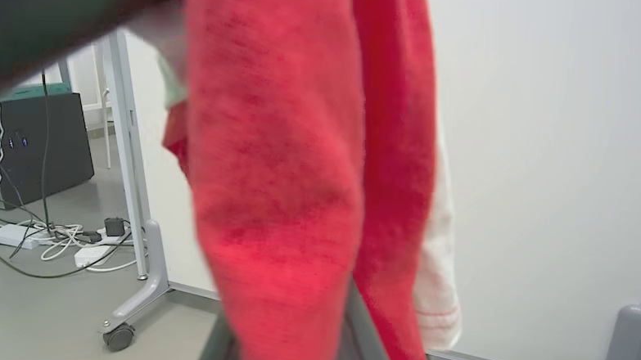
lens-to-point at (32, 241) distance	1324 millimeters
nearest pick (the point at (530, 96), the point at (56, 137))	the point at (530, 96)
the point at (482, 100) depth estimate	617 millimeters
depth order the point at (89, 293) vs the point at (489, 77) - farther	the point at (89, 293)
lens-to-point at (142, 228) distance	1133 millimeters
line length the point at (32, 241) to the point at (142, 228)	533 millimeters
